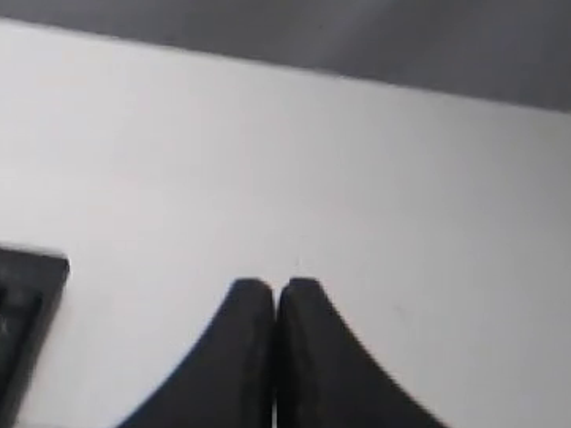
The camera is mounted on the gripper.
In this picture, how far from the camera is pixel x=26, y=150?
Approximately 538 millimetres.
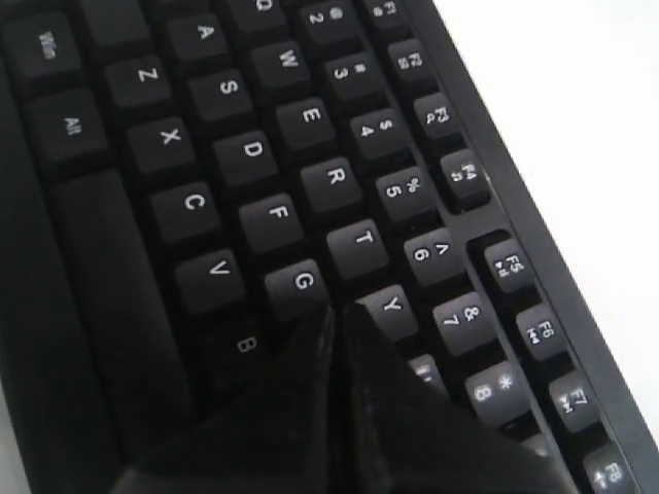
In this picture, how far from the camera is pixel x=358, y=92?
Approximately 146 millimetres.
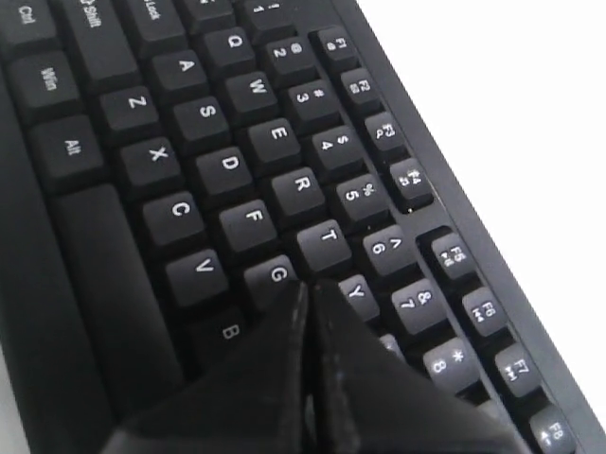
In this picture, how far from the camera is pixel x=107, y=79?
Approximately 146 millimetres.
